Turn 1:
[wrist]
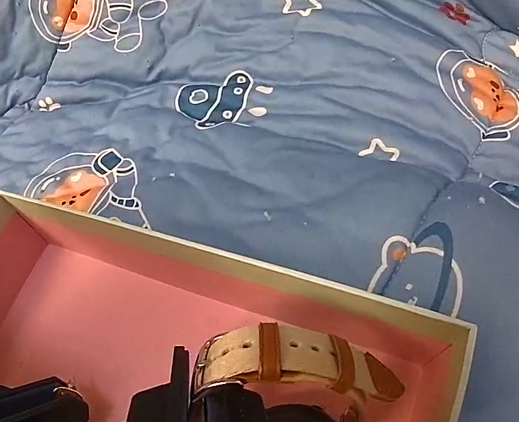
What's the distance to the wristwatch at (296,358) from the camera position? 3.8 in
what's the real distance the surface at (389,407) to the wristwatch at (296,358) 2.4 in
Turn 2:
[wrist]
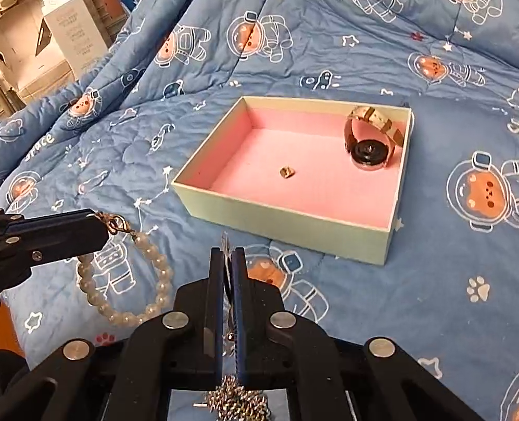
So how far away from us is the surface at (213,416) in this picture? 7.4 in
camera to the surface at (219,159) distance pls 13.8 in
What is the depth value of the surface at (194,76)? 19.5 in
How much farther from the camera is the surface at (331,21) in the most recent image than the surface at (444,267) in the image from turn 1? 11.7 in
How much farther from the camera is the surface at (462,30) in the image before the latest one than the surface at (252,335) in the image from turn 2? 5.7 in
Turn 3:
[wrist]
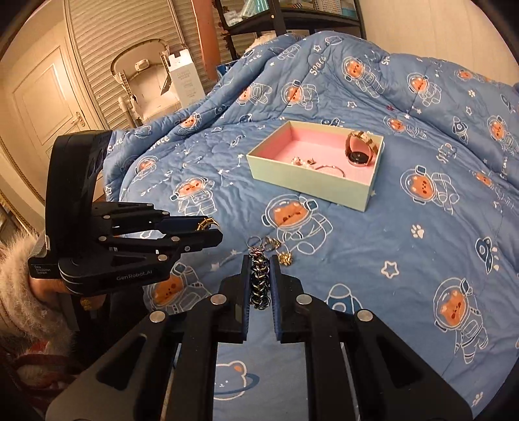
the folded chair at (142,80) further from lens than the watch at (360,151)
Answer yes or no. Yes
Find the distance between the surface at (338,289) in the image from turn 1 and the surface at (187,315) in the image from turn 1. 3.0 in
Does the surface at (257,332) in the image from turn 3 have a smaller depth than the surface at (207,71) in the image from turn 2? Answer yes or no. Yes
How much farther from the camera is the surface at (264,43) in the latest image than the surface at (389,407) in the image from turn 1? 16.7 in
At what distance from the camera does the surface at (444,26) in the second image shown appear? 14.1 in
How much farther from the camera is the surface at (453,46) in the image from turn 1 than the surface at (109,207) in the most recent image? 2.3 in
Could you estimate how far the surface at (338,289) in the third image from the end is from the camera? 4.3 in
